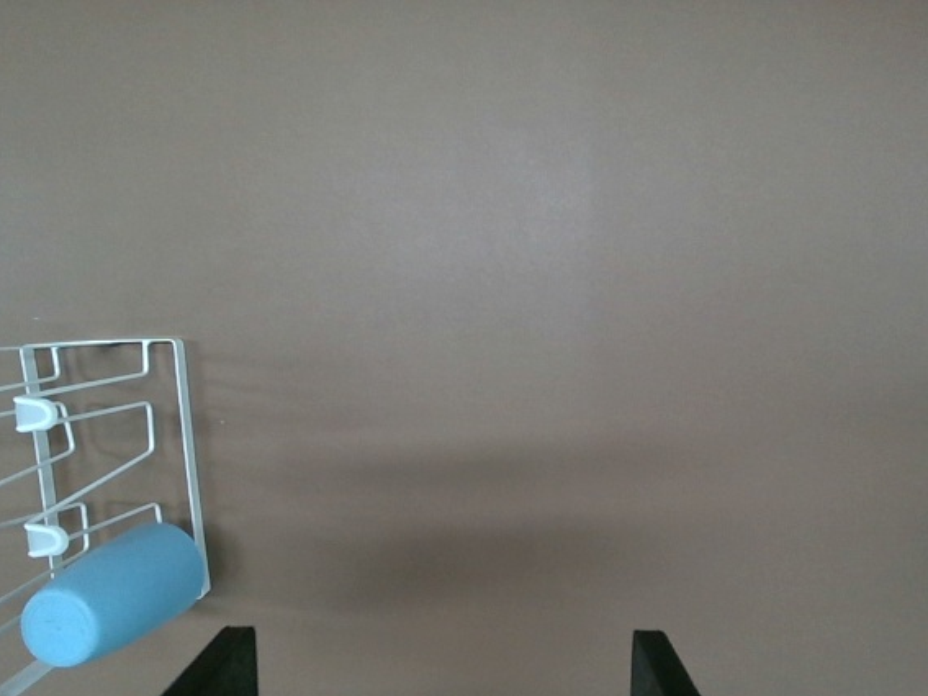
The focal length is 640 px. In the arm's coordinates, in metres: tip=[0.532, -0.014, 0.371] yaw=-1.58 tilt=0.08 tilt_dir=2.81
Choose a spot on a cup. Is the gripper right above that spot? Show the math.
Cup: pixel (115, 592)
Where the gripper would land: (486, 403)
Error right in the picture ~ -0.249 m
Error up in the picture ~ -0.103 m
Picture right, in the arm's axes = (cos(yaw), sin(yaw)) = (cos(-1.58), sin(-1.58)) = (-0.009, -1.000)
Picture up, in the arm's axes = (-sin(yaw), cos(yaw)) = (1.000, -0.009)
Move = error right * picture right + error up * picture up = -0.249 * (-0.009, -1.000) + (-0.103) * (1.000, -0.009) = (-0.101, 0.250) m
New position = tip + move = (0.532, -0.014) + (-0.101, 0.250) = (0.431, 0.236) m
Distance to move = sqrt((-0.101)**2 + 0.250**2) = 0.270 m
Lined up (within 0.02 m)? 0.270 >= 0.02, so no
